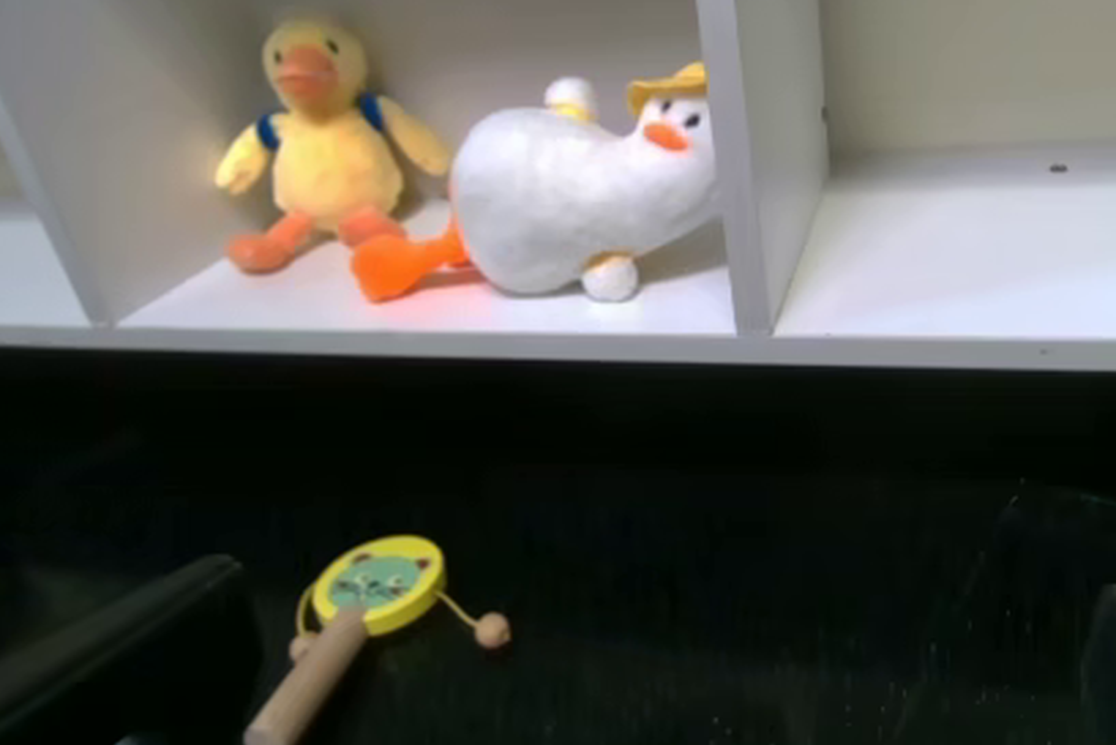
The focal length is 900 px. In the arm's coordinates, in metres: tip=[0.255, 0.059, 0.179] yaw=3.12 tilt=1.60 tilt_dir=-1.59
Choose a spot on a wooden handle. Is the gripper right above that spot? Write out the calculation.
Wooden handle: at (312, 678)
Spot straight below the gripper: below the picture
Gap right in the picture ≈ -0.155 m
Gap up in the picture ≈ 0.138 m
Picture right, in the arm's axes = (cos(yaw), sin(yaw)) = (cos(3.12), sin(3.12)) = (-1.000, 0.022)
Picture up, in the arm's axes = (-sin(yaw), cos(yaw)) = (-0.022, -1.000)
Move = gap right · picture right + gap up · picture up = -0.155 · (-1.000, 0.022) + 0.138 · (-0.022, -1.000) = (0.152, -0.141) m
Target = tip + move = (0.255, 0.059) + (0.152, -0.141) = (0.407, -0.082) m
Distance to move = √(0.152² + (-0.141)²) = 0.207 m
Lined up (within 0.02 m)? 0.207 ≥ 0.02, so no
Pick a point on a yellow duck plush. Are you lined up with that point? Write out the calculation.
Yellow duck plush: at (317, 143)
Spot straight below the gripper: below the picture
Gap right in the picture ≈ -0.202 m
Gap up in the picture ≈ 0.367 m
Picture right, in the arm's axes = (cos(yaw), sin(yaw)) = (cos(3.12), sin(3.12)) = (-1.000, 0.022)
Picture up, in the arm's axes = (-sin(yaw), cos(yaw)) = (-0.022, -1.000)
Move = gap right · picture right + gap up · picture up = -0.202 · (-1.000, 0.022) + 0.367 · (-0.022, -1.000) = (0.194, -0.371) m
Target = tip + move = (0.255, 0.059) + (0.194, -0.371) = (0.449, -0.312) m
Distance to move = √(0.194² + (-0.371)²) = 0.419 m
Lined up (within 0.02 m)? 0.419 ≥ 0.02, so no
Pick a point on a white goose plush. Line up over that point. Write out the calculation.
White goose plush: at (566, 192)
Spot straight below the gripper: below the picture
Gap right in the picture ≈ -0.058 m
Gap up in the picture ≈ 0.255 m
Picture right, in the arm's axes = (cos(yaw), sin(yaw)) = (cos(3.12), sin(3.12)) = (-1.000, 0.022)
Picture up, in the arm's axes = (-sin(yaw), cos(yaw)) = (-0.022, -1.000)
Move = gap right · picture right + gap up · picture up = -0.058 · (-1.000, 0.022) + 0.255 · (-0.022, -1.000) = (0.052, -0.256) m
Target = tip + move = (0.255, 0.059) + (0.052, -0.256) = (0.307, -0.197) m
Distance to move = √(0.052² + (-0.256)²) = 0.261 m
Lined up before moving (within 0.02 m)? 0.261 ≥ 0.02, so no
